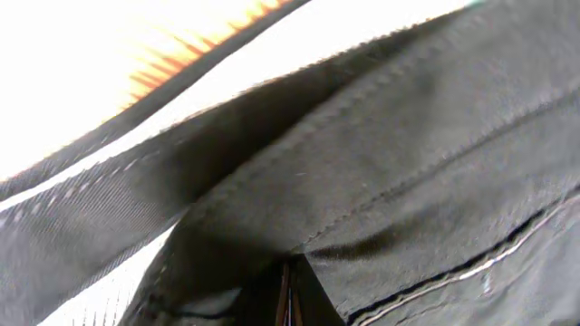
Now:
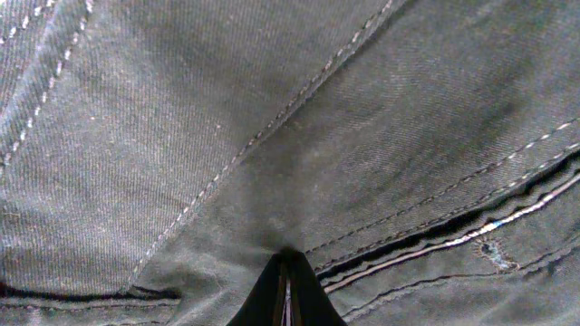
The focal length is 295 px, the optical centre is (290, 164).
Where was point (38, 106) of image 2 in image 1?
out of view
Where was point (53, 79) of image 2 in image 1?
out of view
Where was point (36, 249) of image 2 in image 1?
out of view
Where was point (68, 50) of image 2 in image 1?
out of view
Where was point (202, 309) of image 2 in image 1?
out of view
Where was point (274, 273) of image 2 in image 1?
on the gripper
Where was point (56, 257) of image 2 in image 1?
out of view
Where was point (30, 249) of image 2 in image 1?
out of view
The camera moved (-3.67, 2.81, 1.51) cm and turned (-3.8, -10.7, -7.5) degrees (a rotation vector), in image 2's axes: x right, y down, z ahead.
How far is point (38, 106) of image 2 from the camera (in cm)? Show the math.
In image 1: out of view, so can't triangulate
Depth ≈ 6.0 cm
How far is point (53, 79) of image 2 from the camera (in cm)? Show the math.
In image 1: out of view, so can't triangulate
Depth ≈ 5.8 cm
